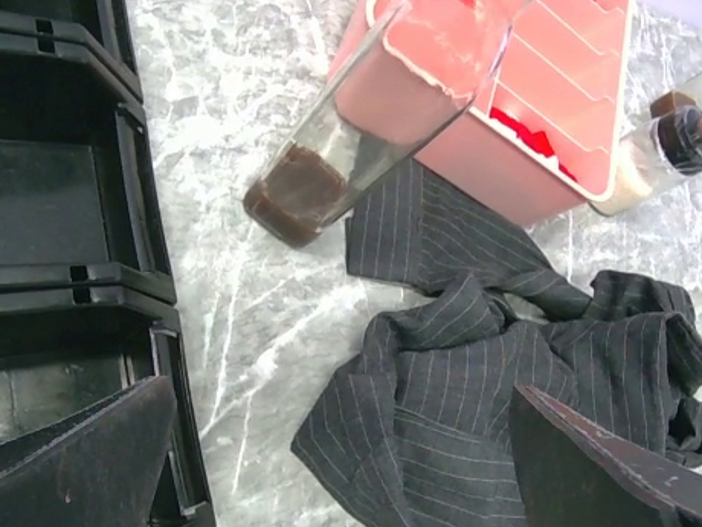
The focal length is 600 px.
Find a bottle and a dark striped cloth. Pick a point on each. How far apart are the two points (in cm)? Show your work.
Bottle: at (388, 100), depth: about 26.9 cm
Dark striped cloth: at (405, 434), depth: about 36.1 cm
Difference across the image: about 16.8 cm
Depth difference = 36.1 - 26.9 = 9.2 cm
Straight-line distance = sqrt(difference across the image^2 + depth difference^2) = sqrt(16.8^2 + 9.2^2) = 19.2 cm
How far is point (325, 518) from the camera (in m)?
0.37
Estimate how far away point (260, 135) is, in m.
0.42
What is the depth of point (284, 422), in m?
0.37
